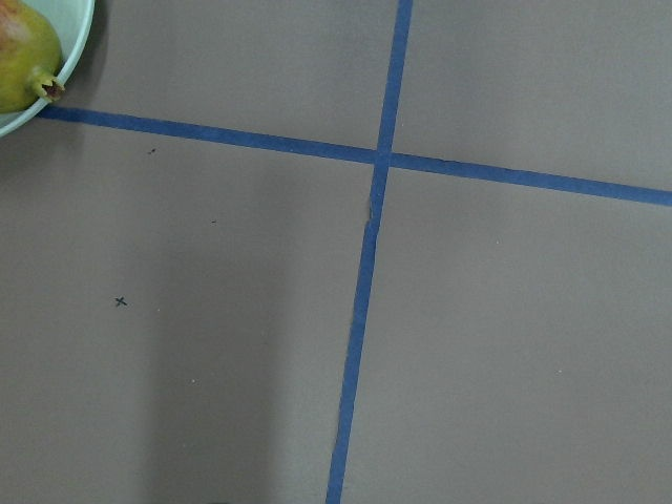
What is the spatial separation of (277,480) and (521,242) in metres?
0.236

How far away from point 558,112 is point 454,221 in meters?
0.104

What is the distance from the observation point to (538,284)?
335 millimetres

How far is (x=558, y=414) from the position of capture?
1.102ft

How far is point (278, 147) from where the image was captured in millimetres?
336

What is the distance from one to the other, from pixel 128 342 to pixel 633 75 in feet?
1.300

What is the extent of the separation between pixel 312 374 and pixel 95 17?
290 millimetres

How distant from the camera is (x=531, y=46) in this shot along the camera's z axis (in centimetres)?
33.5

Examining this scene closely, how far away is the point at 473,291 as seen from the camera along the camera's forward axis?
1.101 feet

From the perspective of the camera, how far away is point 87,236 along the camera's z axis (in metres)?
0.337

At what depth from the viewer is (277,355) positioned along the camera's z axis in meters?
0.336

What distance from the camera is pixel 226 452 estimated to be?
337 millimetres

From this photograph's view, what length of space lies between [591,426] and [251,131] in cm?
31.2

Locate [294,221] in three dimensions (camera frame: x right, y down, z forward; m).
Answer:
(-0.030, -0.020, 0.336)

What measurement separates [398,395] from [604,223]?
0.185 meters

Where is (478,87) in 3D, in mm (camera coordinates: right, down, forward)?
(97, -113, 335)

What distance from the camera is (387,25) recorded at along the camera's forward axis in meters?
0.336

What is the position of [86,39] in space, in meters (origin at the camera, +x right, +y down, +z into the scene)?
(-0.161, -0.136, 0.312)
